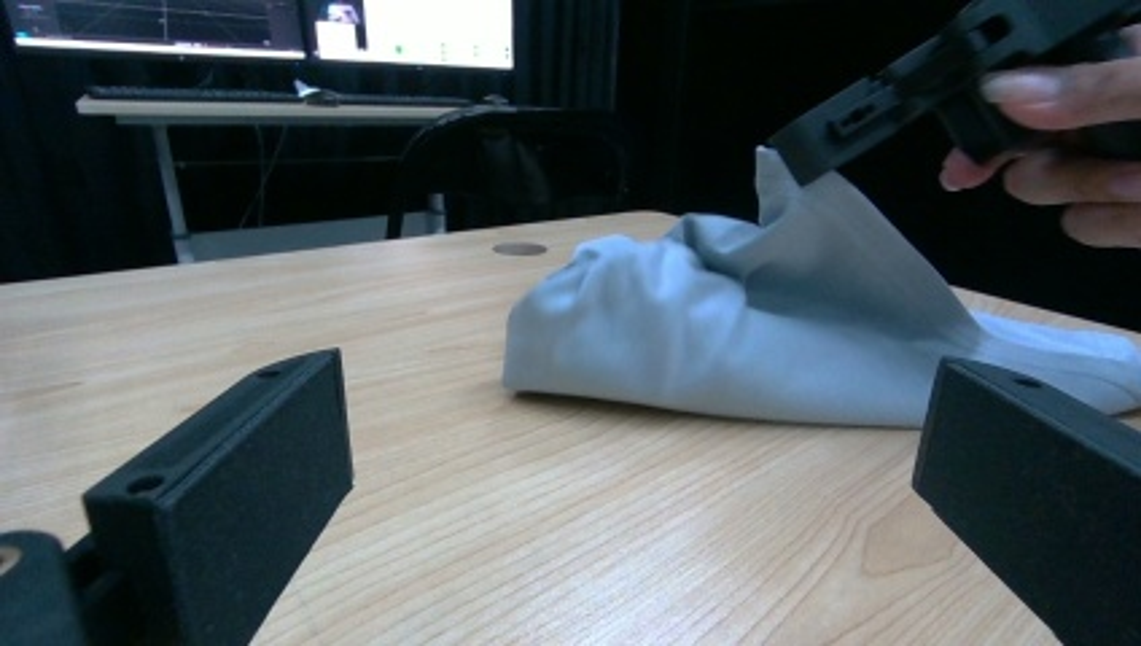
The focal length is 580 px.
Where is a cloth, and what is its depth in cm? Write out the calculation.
Pixel: (781, 316)
Opposite edges: (818, 420), (842, 178)
Size in the image = √((842 - 818)² + (420 - 178)²) = 243 px
True size ≈ 10.5 cm
Distance from the camera = focal length · true size / size in the image = 580 · 10.5 / 243 = 25.1 cm
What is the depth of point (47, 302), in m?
0.361
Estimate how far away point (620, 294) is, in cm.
26.5
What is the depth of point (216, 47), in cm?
146.8
